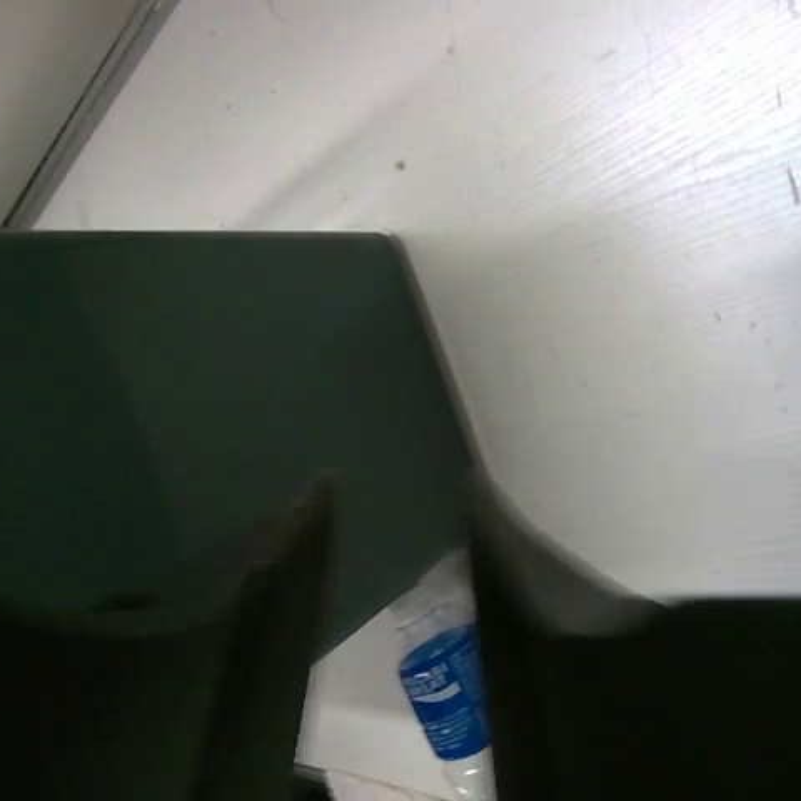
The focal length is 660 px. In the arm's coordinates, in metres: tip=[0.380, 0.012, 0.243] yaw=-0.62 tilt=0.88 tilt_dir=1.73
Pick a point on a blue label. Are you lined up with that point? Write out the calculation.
Blue label: at (439, 668)
Spot straight below the gripper: (722, 335)
Offset right in the picture ≈ -0.138 m
Offset up in the picture ≈ -0.240 m
Picture right, in the arm's axes = (cos(yaw), sin(yaw)) = (cos(-0.62), sin(-0.62)) = (0.814, -0.581)
Picture up, in the arm's axes = (-sin(yaw), cos(yaw)) = (0.581, 0.814)
Move = offset right × picture right + offset up × picture up = -0.138 × (0.814, -0.581) + (-0.240) × (0.581, 0.814) = (-0.252, -0.115) m
Goal = tip + move = (0.380, 0.012) + (-0.252, -0.115) = (0.128, -0.103) m
Distance to move = √((-0.252)² + (-0.115)²) = 0.277 m
Lined up (within 0.02 m)? 0.277 ≥ 0.02, so no
